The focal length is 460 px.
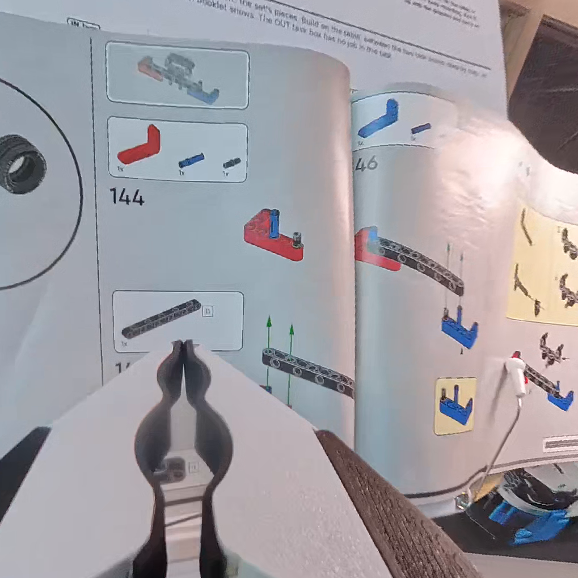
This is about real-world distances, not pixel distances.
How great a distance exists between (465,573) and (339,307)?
149 millimetres

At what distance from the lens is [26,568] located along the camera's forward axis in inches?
2.12

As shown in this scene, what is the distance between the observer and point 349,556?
67 mm

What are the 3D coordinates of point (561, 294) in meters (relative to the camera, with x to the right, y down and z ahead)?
(0.173, 0.011, 0.354)

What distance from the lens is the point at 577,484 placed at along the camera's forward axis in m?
0.438

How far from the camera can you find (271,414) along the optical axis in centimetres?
9.8

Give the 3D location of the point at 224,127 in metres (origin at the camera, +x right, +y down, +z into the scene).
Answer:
(-0.028, -0.062, 0.199)

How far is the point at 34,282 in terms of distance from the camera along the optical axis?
15.8 centimetres

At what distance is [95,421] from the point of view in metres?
0.087

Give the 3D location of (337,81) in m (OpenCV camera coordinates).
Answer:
(0.016, -0.082, 0.223)

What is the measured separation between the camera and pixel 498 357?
296 mm

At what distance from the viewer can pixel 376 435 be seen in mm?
219

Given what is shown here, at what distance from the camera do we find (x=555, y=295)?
1.146ft
